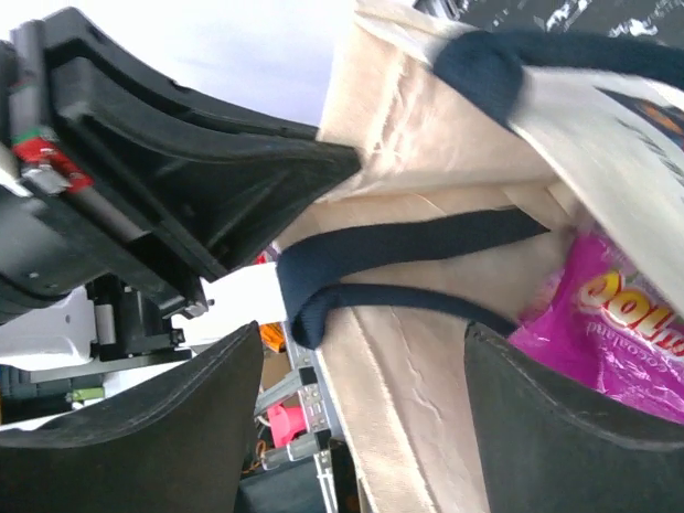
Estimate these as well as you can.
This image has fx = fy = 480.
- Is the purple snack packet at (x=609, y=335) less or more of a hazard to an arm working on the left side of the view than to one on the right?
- less
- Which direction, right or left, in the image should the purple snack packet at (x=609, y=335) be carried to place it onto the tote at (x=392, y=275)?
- left
